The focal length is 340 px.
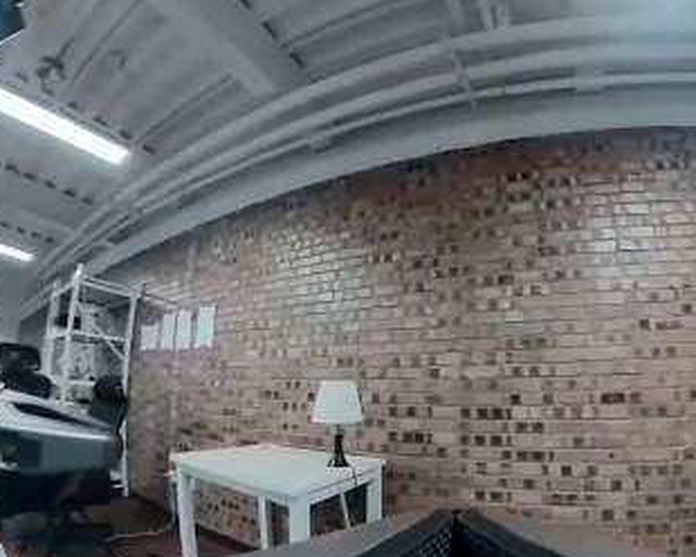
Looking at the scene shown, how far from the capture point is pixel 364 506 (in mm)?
1389

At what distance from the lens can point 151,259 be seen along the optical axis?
3.282 metres

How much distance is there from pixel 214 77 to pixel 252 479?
7.600 feet

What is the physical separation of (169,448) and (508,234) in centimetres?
275.4

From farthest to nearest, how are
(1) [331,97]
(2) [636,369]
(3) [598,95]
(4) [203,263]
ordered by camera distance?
(4) [203,263] > (1) [331,97] > (3) [598,95] > (2) [636,369]

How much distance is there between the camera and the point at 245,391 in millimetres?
2047

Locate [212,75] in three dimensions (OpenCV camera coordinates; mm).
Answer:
(-922, -1303, 2146)

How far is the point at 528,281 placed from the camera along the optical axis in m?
1.314

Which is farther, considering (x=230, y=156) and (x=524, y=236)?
(x=230, y=156)

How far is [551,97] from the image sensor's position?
5.035 ft

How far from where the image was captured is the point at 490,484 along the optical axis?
1125 mm

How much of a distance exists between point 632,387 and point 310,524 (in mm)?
1704

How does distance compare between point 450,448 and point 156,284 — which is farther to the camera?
point 156,284

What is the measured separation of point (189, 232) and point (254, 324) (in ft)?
4.292

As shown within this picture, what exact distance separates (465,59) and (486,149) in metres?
0.465

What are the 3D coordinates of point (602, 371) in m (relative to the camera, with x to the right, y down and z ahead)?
(0.979, 0.341, 1.022)

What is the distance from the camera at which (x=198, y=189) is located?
3.019m

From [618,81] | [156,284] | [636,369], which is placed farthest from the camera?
[156,284]

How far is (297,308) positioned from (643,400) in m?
1.796

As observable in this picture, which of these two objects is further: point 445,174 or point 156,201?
point 156,201

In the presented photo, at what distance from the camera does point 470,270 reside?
1482 millimetres

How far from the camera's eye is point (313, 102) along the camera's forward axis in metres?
2.119

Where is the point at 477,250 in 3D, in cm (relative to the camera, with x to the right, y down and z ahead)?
(58.6, -14.5, 149.7)
